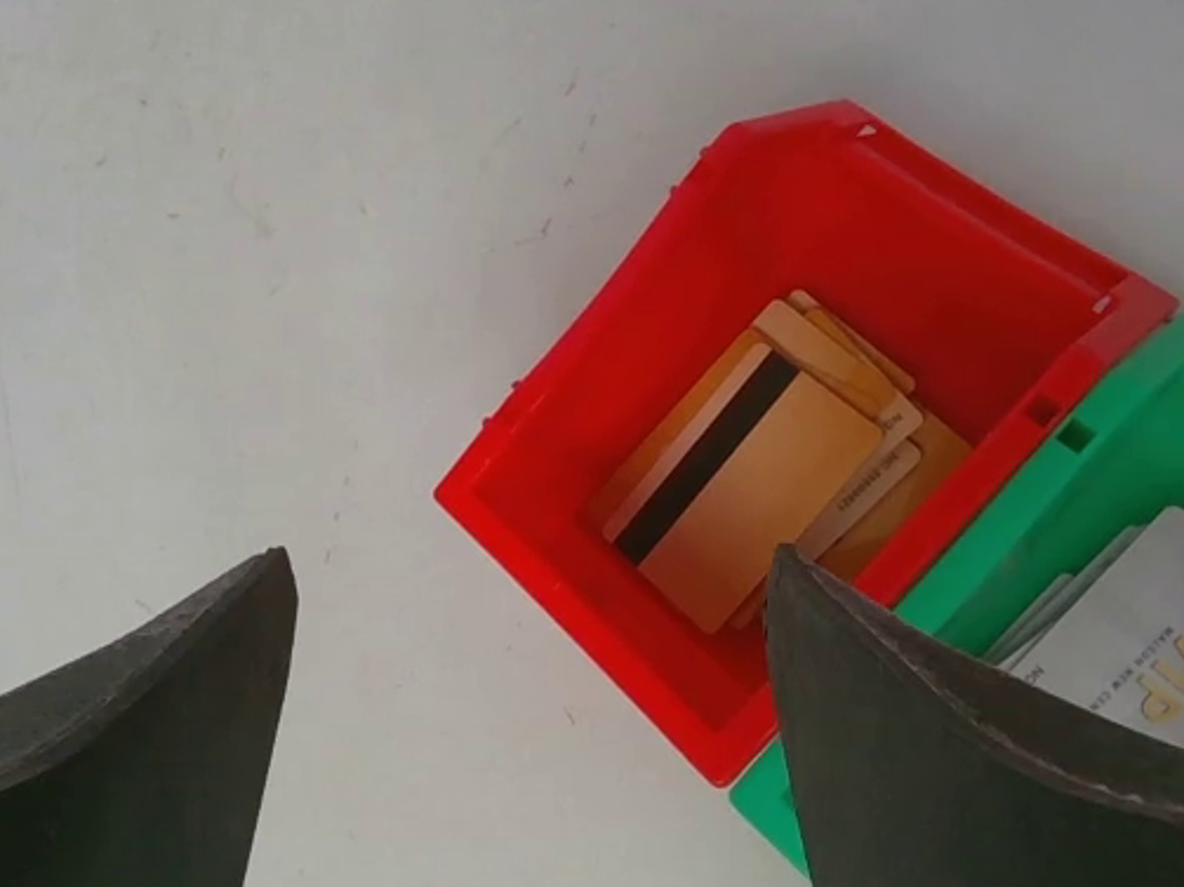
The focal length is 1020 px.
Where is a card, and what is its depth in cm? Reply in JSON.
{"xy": [773, 443], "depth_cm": 33.3}
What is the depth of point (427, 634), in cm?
38.6
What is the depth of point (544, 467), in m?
0.323
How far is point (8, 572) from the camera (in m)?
0.478
